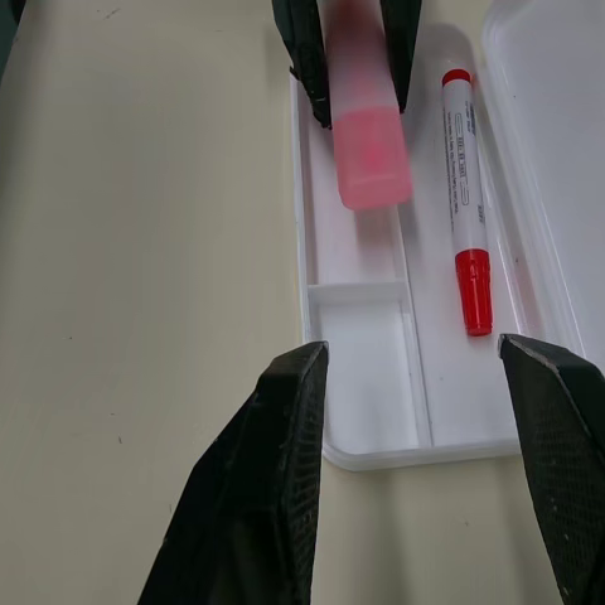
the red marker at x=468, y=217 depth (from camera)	20.1 cm.
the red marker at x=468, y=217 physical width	1.3 cm.
